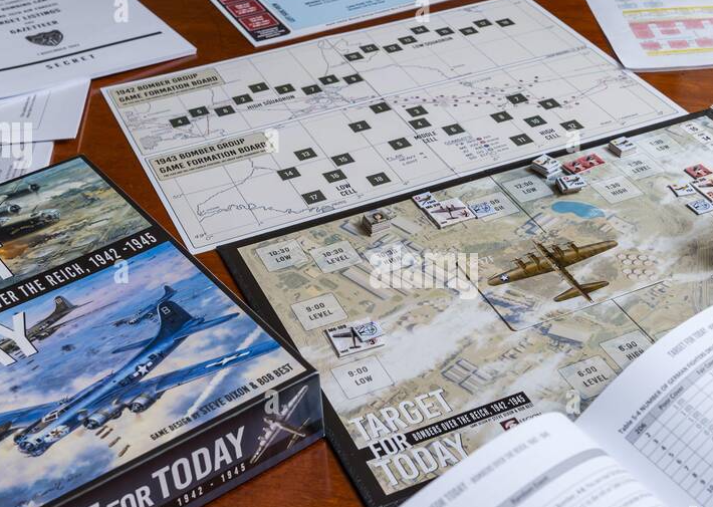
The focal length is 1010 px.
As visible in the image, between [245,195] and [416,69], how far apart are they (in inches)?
11.3

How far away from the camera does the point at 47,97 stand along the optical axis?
43.7 inches

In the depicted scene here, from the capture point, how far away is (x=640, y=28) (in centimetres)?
117

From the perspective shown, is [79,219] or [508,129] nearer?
[79,219]

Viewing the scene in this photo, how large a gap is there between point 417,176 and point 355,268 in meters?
0.15

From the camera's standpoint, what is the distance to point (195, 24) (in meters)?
1.24

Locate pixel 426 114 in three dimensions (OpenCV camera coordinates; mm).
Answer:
(72, -142, 1049)

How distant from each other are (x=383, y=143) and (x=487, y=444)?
18.4 inches

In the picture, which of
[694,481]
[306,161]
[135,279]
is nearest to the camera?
[694,481]

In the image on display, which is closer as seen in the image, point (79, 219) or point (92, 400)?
point (92, 400)

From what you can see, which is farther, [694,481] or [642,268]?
[642,268]

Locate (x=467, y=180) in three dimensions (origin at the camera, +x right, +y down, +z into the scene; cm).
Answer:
(10, -7, 95)

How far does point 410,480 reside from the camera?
661 mm

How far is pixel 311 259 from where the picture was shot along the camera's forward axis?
0.86 metres

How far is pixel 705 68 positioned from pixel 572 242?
365 mm

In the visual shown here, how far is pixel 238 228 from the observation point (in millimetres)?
907

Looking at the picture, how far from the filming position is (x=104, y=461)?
2.06 feet

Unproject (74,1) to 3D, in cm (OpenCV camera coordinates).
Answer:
(-34, -30, 128)

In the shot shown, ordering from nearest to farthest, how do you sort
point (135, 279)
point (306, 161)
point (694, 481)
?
point (694, 481), point (135, 279), point (306, 161)

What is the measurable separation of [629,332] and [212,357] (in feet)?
1.02

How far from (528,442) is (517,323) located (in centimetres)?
19

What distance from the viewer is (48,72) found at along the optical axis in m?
1.14

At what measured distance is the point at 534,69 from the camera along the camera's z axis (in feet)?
3.65
